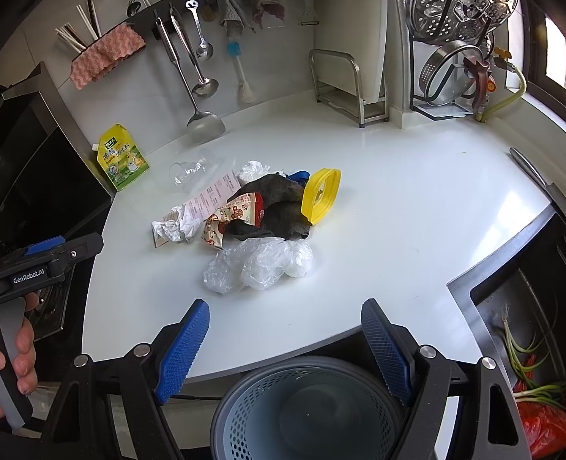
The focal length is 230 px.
distance camera the surface at (280, 122)
[cm] 55.6
The surface at (288, 224) is it farther from camera than the perforated grey bin at (307, 418)? (yes/no) no
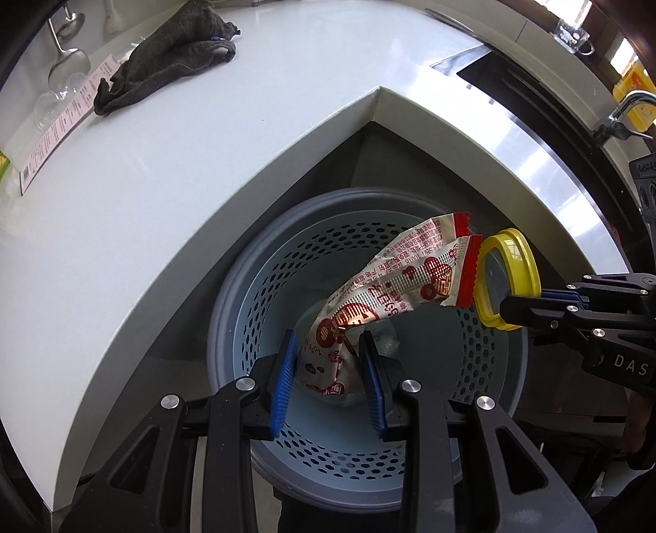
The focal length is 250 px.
distance camera the white counter at (164, 172)
[cm] 11.1
